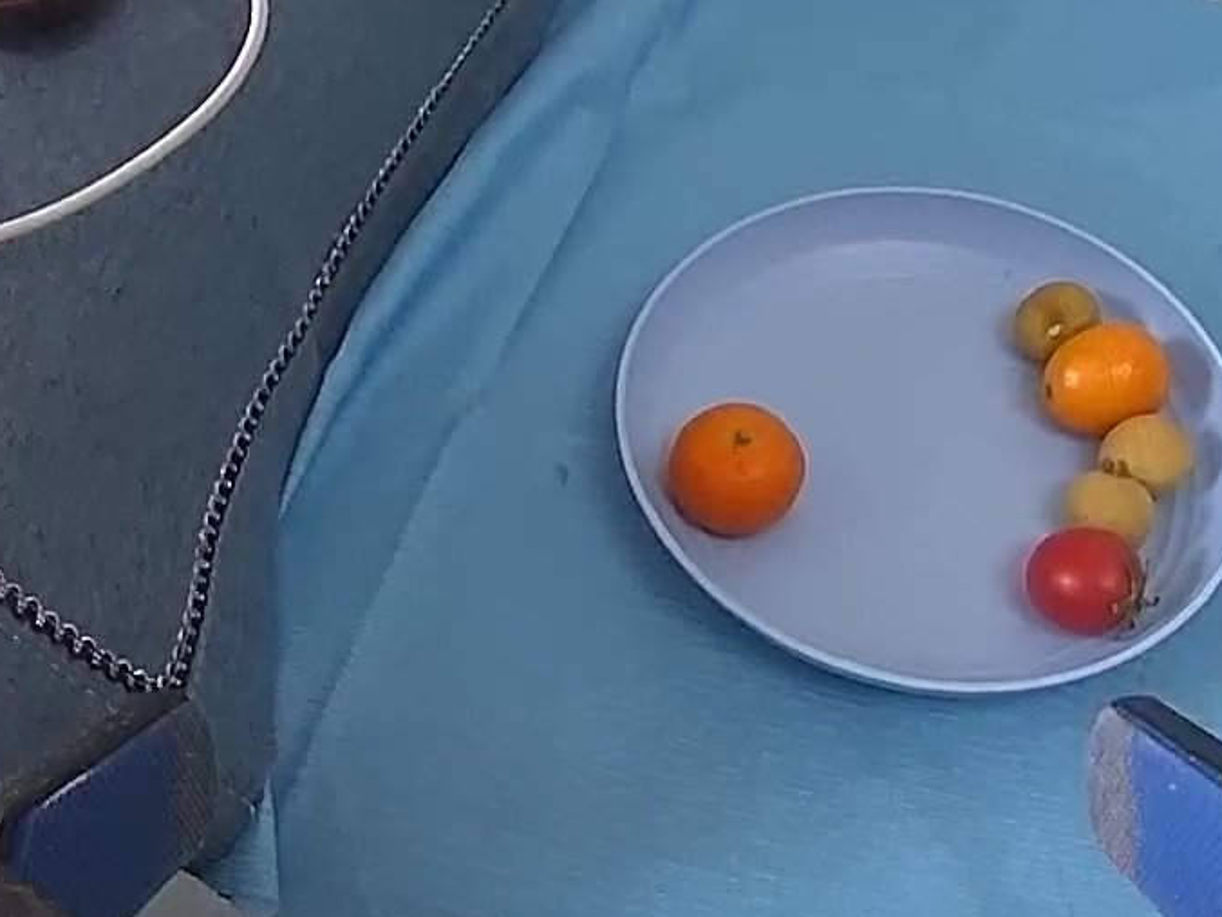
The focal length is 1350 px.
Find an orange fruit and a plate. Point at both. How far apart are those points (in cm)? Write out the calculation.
Orange fruit: pixel (733, 467), depth ≈ 36.8 cm
Plate: pixel (854, 311), depth ≈ 43.4 cm
Gap across the image ≈ 6.3 cm
Depth gap = 43.4 - 36.8 = 6.6 cm
Total distance = √(gap across the image² + depth gap²) = √(6.3² + 6.6²) = 9.1 cm
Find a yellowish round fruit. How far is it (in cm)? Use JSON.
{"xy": [1145, 451], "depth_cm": 37.9}
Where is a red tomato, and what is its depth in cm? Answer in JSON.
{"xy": [1083, 581], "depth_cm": 34.7}
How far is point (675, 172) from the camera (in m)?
0.49
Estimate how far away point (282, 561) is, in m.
0.38
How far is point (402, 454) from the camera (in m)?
0.41
